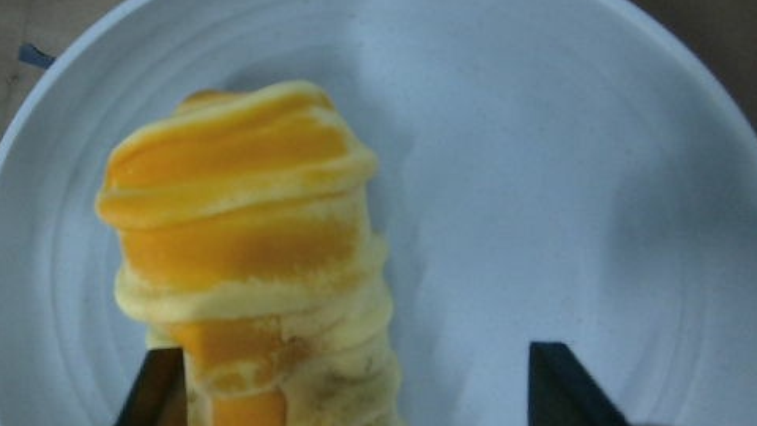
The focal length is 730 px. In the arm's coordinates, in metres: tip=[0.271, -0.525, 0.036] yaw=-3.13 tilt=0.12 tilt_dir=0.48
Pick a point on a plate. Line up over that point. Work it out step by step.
Plate: at (574, 190)
Spot straight below the gripper: (354, 370)
Offset right in the picture ≈ 0.055 m
Offset up in the picture ≈ 0.030 m
Picture right, in the arm's axes = (cos(yaw), sin(yaw)) = (cos(-3.13), sin(-3.13)) = (-1.000, -0.012)
Picture up, in the arm's axes = (-sin(yaw), cos(yaw)) = (0.012, -1.000)
Move = offset right × picture right + offset up × picture up = 0.055 × (-1.000, -0.012) + 0.030 × (0.012, -1.000) = (-0.055, -0.031) m
Goal = tip + move = (0.271, -0.525) + (-0.055, -0.031) = (0.216, -0.556) m
Distance to move = √((-0.055)² + (-0.031)²) = 0.063 m
Lined up before the move (within 0.02 m)? 0.063 ≥ 0.02, so no
